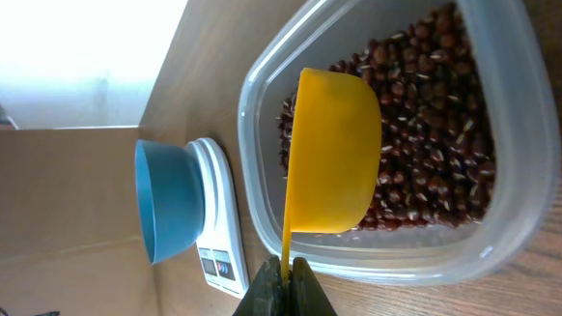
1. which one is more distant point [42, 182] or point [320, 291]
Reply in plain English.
Point [42, 182] sits farther back.
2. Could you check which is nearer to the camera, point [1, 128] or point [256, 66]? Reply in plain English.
Point [256, 66] is nearer.
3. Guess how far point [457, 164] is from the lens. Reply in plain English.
I'd say 0.127 m.
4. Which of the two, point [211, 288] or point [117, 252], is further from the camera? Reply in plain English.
The farther one is point [117, 252].
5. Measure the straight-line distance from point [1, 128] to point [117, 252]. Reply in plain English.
~0.540 m
